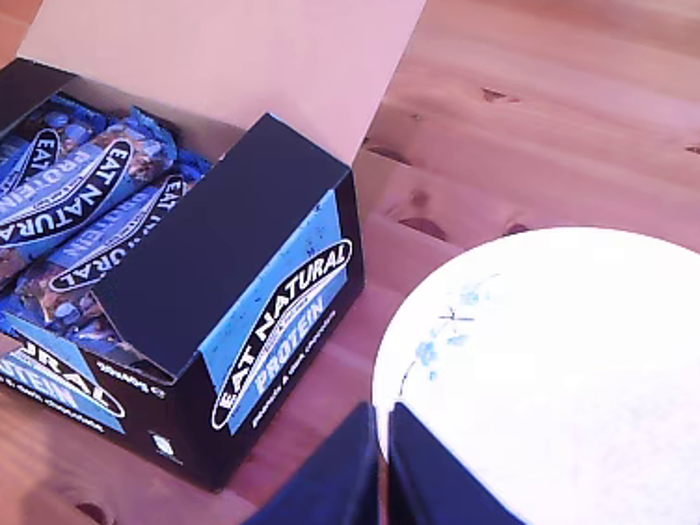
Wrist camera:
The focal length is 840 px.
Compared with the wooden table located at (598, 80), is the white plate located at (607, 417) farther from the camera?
no
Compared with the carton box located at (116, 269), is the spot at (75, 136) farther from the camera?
yes
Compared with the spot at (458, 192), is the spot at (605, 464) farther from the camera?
no
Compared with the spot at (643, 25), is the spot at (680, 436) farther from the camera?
no
